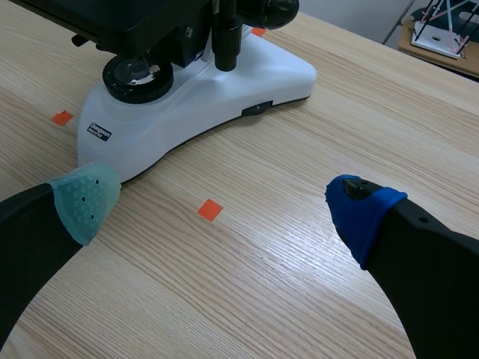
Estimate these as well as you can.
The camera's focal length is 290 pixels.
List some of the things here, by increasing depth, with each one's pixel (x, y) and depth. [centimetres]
- white and black microscope: [180, 70], 29.9 cm
- orange tape square: [210, 209], 30.5 cm
- orange tape square: [60, 119], 34.8 cm
- orange tape square: [259, 32], 45.6 cm

